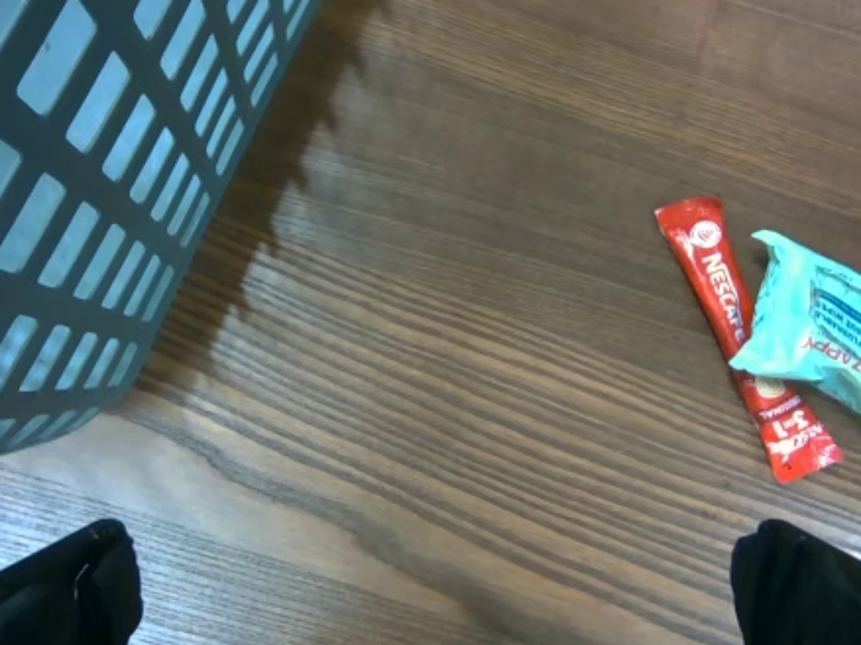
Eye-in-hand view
How far does the TCP still need to travel forward to reach the level of the teal packet at 844,337? Reply in plain English.
About 20.0 cm along the axis.
Work out how far left or right the red stick sachet at 801,443 is from the claw. Reply in plain English.
Around 17.7 cm right.
Distance the end effector must still advance to draw even with the red stick sachet at 801,443? Reply in plain English.
Approximately 18.9 cm.
Looking at the gripper, is the teal packet at 844,337 off to its left or its right? Reply in plain English.
right
